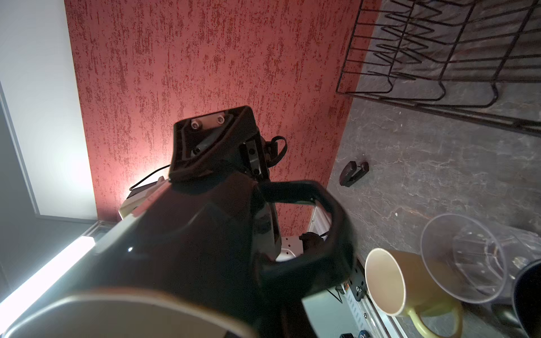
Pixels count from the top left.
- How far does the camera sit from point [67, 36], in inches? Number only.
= 23.8
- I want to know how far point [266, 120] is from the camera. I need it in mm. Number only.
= 720
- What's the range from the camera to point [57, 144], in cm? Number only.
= 72.3
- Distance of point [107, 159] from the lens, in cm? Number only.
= 74.4
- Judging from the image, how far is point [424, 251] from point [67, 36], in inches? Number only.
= 40.9
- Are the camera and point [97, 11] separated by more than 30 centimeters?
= Yes
